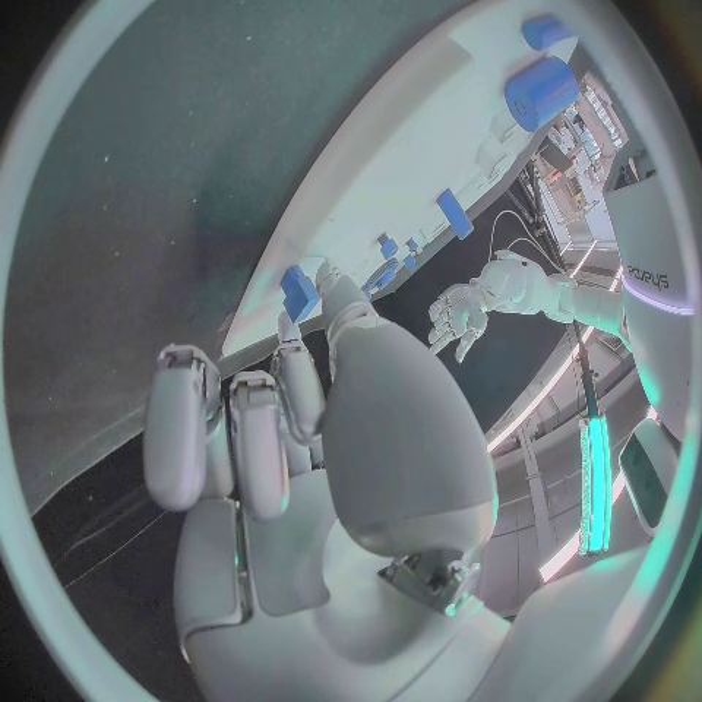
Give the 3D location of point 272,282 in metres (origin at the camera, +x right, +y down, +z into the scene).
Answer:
(-0.045, -0.034, 0.117)

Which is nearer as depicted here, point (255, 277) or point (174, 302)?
point (174, 302)

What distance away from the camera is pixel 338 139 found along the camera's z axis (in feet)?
0.201

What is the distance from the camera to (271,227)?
3.33 inches

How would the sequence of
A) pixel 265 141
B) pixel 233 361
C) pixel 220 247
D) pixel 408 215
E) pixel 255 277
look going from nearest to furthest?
pixel 265 141 < pixel 220 247 < pixel 255 277 < pixel 408 215 < pixel 233 361

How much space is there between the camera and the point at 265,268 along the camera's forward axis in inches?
3.84

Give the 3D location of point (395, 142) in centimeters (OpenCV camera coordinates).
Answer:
(2.0, -6.6, 6.0)

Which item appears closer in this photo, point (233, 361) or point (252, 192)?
point (252, 192)

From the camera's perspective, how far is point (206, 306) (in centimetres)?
9.5

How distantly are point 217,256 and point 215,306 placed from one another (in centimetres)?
3.6

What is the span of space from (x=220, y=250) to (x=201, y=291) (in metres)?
0.023

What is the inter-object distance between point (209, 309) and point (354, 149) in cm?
10.1

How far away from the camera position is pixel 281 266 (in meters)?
0.108

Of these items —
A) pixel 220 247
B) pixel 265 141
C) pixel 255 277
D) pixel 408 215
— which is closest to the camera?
pixel 265 141

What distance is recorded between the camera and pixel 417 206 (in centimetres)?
13.5

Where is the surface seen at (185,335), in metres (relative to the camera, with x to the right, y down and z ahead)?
(-0.097, -0.007, 0.097)

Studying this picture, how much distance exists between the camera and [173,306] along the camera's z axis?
73 mm

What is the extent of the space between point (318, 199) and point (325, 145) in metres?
0.019

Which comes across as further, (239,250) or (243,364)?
(243,364)

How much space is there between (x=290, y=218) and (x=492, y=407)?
1.595 meters

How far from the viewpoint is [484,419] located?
3.960 feet

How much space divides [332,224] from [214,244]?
53 millimetres

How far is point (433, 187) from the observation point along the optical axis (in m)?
0.118
